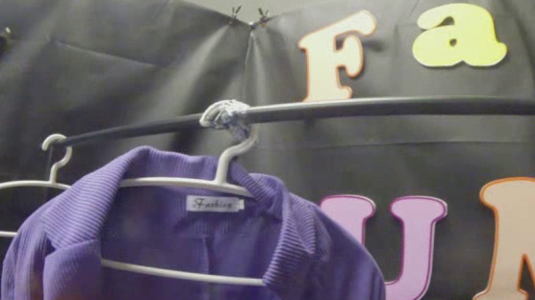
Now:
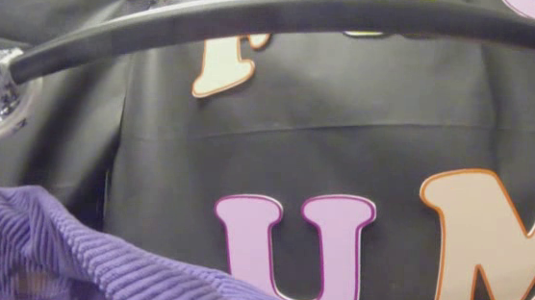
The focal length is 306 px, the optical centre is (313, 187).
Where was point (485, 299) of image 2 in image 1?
[529, 285]
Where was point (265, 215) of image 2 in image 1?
[361, 211]
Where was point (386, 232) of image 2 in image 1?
[453, 226]
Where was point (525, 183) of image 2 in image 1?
out of view
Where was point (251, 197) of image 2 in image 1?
[350, 197]
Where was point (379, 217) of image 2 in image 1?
[449, 214]
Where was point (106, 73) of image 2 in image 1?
[223, 91]
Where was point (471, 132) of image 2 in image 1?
[523, 146]
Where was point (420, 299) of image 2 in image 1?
[476, 282]
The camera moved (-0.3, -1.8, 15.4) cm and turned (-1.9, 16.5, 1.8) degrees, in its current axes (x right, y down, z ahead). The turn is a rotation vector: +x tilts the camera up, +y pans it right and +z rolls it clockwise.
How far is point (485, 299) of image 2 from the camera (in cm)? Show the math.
In image 1: (529, 285)
Lens distortion: too large to triangulate
Estimated depth ≈ 40.2 cm
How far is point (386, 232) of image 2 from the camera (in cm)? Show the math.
In image 1: (453, 226)
Lens distortion: too large to triangulate
Estimated depth ≈ 46.1 cm
